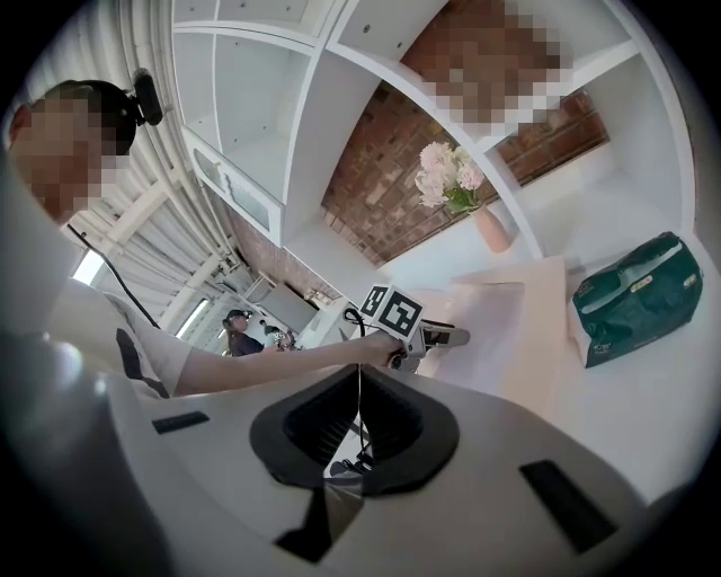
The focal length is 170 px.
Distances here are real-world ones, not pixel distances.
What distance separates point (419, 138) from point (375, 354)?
0.574 m

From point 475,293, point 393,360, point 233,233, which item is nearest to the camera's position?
point 393,360

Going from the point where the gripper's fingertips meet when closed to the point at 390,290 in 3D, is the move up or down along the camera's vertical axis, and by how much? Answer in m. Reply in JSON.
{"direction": "up", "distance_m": 0.044}

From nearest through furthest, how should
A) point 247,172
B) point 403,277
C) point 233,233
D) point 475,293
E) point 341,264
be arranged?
point 475,293, point 247,172, point 403,277, point 341,264, point 233,233

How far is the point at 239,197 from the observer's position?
57.4cm

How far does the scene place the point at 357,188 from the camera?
0.655 meters

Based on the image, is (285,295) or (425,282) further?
(285,295)

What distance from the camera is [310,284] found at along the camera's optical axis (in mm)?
2021

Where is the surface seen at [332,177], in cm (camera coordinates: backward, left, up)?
(-66.6, 12.3, 46.4)

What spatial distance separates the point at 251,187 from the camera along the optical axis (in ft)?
1.457

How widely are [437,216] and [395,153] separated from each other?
10.40 inches

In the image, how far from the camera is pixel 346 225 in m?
0.882

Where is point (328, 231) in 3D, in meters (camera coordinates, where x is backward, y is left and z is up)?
(-0.833, 0.166, 0.267)

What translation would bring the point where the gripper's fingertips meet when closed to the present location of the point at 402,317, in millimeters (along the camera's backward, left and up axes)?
(-139, -68, 5)

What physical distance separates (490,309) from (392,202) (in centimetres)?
51.9

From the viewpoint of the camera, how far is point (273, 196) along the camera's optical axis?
459mm

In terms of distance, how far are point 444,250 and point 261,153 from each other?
0.735 m

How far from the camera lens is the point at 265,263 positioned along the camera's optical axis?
246.9 cm

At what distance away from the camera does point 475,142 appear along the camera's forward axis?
0.148 meters

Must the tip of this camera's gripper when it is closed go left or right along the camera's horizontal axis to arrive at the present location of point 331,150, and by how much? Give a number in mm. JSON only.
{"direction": "left", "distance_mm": 79}

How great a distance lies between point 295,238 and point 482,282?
74.1cm

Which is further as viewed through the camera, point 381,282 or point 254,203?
point 381,282

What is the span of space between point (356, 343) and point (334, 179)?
0.690 metres

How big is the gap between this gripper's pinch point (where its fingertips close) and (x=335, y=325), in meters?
1.310

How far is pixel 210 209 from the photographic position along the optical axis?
1.450 metres

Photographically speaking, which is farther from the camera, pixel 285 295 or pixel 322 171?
pixel 285 295

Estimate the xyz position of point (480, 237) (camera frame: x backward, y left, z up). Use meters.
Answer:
(-0.449, -0.363, 0.144)
